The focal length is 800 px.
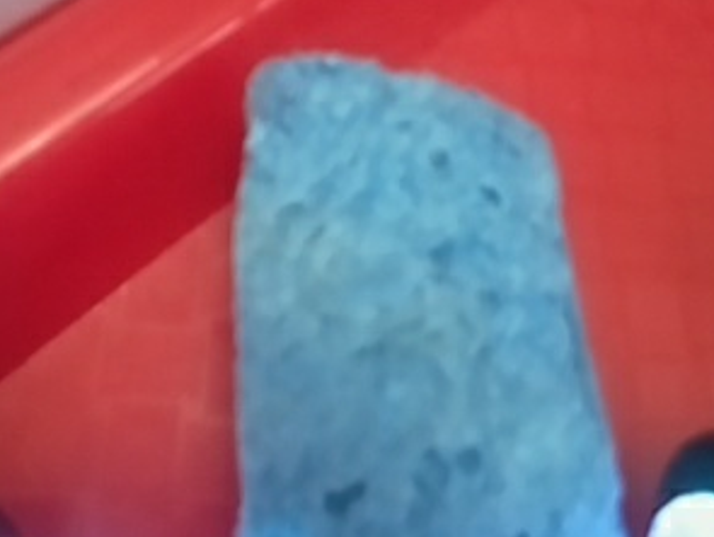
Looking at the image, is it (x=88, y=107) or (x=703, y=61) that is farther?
(x=703, y=61)

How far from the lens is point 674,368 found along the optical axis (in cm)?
8.0

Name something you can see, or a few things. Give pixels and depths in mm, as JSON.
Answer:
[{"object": "sponge", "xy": [415, 434], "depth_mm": 54}]

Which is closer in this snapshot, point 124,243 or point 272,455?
point 272,455

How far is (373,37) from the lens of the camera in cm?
8.2

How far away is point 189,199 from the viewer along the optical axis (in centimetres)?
7.7

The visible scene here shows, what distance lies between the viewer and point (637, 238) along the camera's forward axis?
84mm

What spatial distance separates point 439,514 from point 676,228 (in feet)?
0.158

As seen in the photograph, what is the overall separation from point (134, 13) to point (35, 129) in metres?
0.014

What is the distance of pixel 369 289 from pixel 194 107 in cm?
2.7

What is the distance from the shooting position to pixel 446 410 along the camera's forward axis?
2.14 inches

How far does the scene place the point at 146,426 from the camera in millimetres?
73

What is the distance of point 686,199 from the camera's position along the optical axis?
0.086 meters

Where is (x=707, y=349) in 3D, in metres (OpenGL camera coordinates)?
(0.036, -0.008, -0.081)

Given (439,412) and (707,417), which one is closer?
(439,412)

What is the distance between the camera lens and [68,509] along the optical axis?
70 millimetres

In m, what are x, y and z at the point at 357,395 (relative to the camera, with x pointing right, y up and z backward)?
(0.000, -0.009, -0.054)
